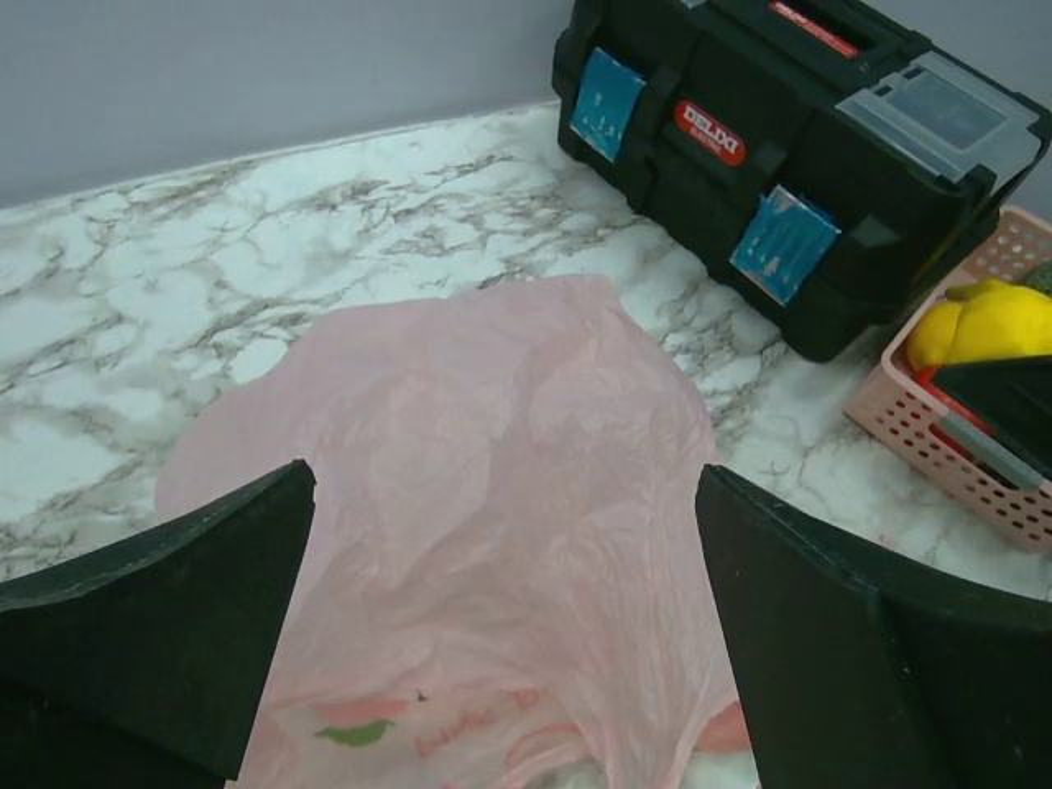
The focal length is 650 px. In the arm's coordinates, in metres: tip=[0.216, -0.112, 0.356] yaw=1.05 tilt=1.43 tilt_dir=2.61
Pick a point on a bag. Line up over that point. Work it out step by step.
Bag: pixel (493, 378)
Going straight down, the gripper lands at: (472, 662)
Error right in the image ~ 0.004 m
Error up in the image ~ 0.138 m
Image right, in the arm's axes = (cos(yaw), sin(yaw)) = (cos(1.05), sin(1.05)) = (0.498, 0.867)
Image up, in the arm's axes = (-sin(yaw), cos(yaw)) = (-0.867, 0.498)
Move = error right * image right + error up * image up = 0.004 * (0.498, 0.867) + 0.138 * (-0.867, 0.498) = (-0.118, 0.072) m
New position = tip + move = (0.216, -0.112) + (-0.118, 0.072) = (0.098, -0.040) m
Distance to move = sqrt((-0.118)**2 + 0.072**2) = 0.138 m
Lined up before the move (within 0.02 m)? 0.138 >= 0.02, so no
